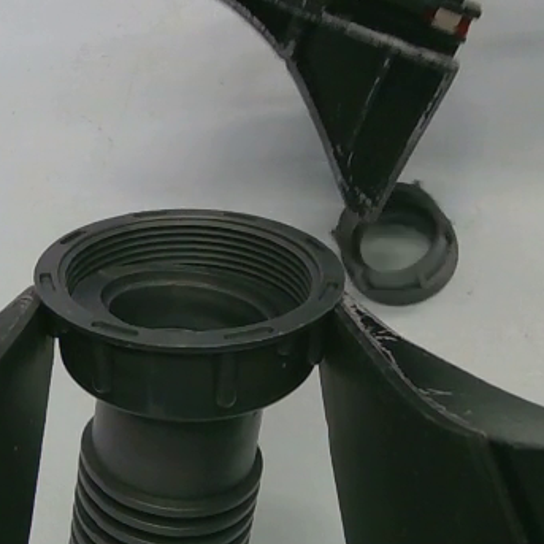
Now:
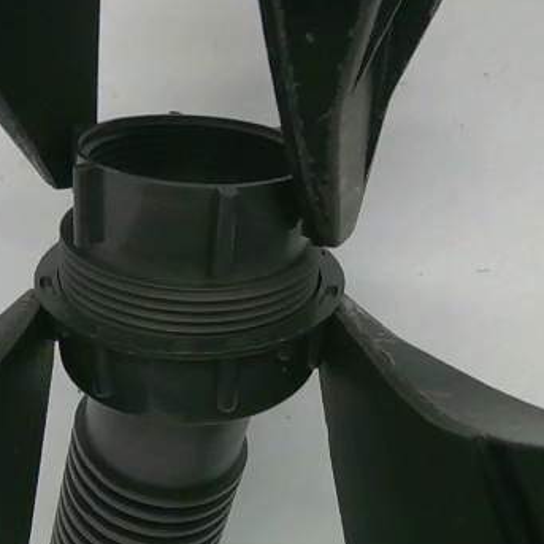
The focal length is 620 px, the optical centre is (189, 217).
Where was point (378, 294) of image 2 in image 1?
hidden
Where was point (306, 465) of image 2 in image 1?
out of view
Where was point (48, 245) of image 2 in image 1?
hidden
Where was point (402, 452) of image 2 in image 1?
on the gripper
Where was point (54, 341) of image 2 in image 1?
on the gripper
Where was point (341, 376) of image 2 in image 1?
on the gripper
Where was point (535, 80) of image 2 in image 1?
out of view
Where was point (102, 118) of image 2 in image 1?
hidden
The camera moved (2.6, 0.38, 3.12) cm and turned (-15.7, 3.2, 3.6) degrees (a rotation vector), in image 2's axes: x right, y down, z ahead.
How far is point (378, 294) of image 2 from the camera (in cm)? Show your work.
Match in image 1: hidden, so can't triangulate
Estimated depth: about 24.3 cm
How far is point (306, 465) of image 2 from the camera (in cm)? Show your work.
Match in image 1: out of view, so can't triangulate
Estimated depth: about 23.5 cm
